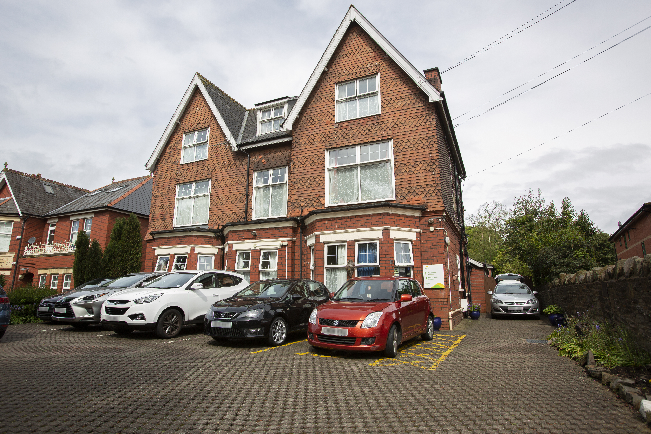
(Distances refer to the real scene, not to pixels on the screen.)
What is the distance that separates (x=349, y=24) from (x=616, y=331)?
13868mm

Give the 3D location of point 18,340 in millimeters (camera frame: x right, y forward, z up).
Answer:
(-7646, 9117, -3083)

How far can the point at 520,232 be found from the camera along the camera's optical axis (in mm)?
28109

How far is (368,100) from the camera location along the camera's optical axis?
14547mm

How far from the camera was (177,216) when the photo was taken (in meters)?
18.8

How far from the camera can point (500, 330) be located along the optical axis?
1169 centimetres

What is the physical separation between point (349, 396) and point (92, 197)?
32.8 m

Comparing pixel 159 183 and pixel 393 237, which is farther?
pixel 159 183

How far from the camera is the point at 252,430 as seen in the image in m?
3.75

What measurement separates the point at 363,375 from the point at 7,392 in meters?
4.93

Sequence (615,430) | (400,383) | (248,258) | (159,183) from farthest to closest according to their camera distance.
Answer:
(159,183) > (248,258) > (400,383) > (615,430)

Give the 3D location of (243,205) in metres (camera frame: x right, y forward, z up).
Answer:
(-3.74, 16.78, 0.52)

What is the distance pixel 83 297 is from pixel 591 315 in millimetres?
13614

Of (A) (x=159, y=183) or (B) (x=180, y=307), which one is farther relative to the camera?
(A) (x=159, y=183)

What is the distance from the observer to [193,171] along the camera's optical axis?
18.8m

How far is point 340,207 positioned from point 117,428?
959 cm

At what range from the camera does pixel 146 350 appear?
7688 mm

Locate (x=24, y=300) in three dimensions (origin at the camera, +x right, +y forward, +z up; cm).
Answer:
(-1104, 1342, -308)

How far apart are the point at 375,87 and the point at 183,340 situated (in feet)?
36.9

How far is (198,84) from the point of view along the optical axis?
19.4 m

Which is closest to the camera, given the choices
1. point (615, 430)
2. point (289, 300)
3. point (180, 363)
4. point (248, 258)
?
point (615, 430)

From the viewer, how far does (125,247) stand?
20516 millimetres

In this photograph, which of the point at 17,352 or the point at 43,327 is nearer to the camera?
the point at 17,352
